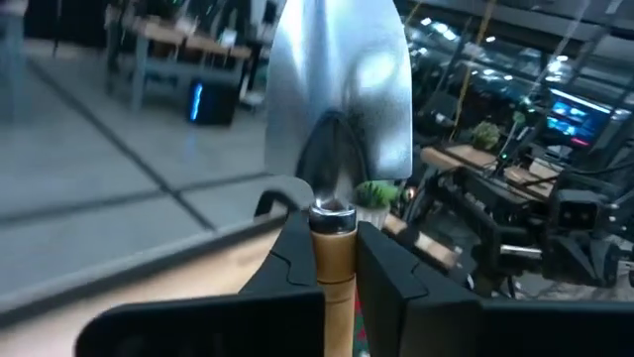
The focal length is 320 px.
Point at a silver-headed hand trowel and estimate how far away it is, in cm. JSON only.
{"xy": [340, 72], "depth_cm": 9.4}
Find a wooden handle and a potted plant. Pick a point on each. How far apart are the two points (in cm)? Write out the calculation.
Wooden handle: at (333, 246), depth ≈ 9.5 cm
Potted plant: at (485, 133), depth ≈ 274.9 cm
Gap across the image ≈ 149.5 cm
Depth gap = 274.9 - 9.5 = 265.4 cm
Distance = √(gap across the image² + depth gap²) = √(149.5² + 265.4²) = 304.6 cm
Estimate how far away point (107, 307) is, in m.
0.375
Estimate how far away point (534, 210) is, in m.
0.512
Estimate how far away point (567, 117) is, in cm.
290.1
